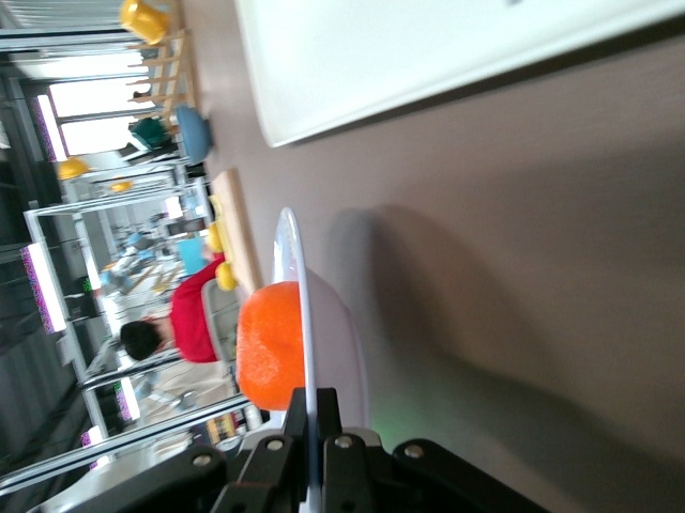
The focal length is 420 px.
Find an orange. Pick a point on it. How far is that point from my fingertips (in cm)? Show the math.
Where the fingertips would meet: pixel (317, 408), depth ≈ 16.4 cm
Orange: pixel (270, 358), depth ≈ 19.6 cm
Forward = object depth - fingertip depth = 19.6 - 16.4 = 3.2 cm
Right of the fingertips ≈ -2.5 cm
Down from the fingertips ≈ -1.2 cm
Total distance = √(forward² + right² + down²) = √(3.2² + (-2.5)² + (-1.2)²) = 4.2 cm
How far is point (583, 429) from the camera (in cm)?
12.7
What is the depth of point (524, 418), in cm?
15.2
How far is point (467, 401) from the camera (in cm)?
18.5
